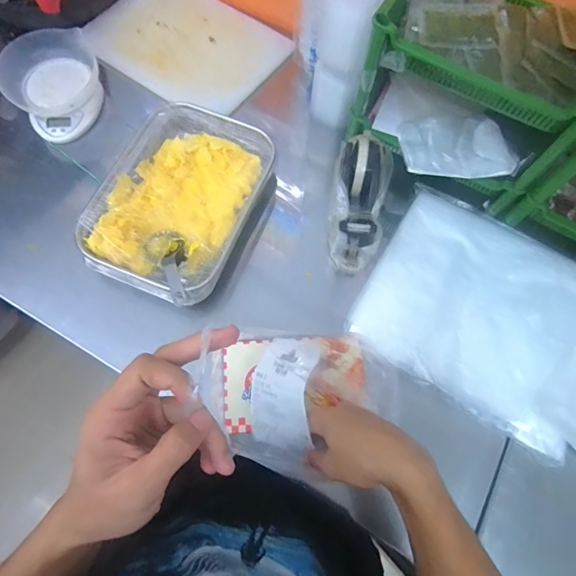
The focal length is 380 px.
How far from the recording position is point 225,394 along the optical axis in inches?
18.45

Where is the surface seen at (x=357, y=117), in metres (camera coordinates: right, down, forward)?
(0.109, -0.266, 0.598)

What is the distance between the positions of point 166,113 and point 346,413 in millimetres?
519

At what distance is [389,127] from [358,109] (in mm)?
60

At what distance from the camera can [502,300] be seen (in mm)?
563

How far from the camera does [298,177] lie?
0.775m

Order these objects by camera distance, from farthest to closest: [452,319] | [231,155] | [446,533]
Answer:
[231,155]
[452,319]
[446,533]

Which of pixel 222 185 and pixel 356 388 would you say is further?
pixel 222 185

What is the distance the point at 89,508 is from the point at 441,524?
0.260m

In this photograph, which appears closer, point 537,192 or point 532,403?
point 532,403

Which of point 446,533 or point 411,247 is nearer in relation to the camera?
point 446,533

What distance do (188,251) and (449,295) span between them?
0.379 metres

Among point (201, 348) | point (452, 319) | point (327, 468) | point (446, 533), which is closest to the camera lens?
point (201, 348)

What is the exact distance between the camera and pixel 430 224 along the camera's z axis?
59.5cm

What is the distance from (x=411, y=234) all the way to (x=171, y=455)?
0.478 m

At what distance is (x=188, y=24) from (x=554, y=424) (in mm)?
892

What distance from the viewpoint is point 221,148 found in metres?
0.615

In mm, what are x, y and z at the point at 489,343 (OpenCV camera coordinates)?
(283, 78, 537)

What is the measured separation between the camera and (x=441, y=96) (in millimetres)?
626

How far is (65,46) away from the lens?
0.654 metres

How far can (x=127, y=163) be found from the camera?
0.575 m

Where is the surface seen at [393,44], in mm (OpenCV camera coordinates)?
(133, -307, 484)

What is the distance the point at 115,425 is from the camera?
0.224 metres
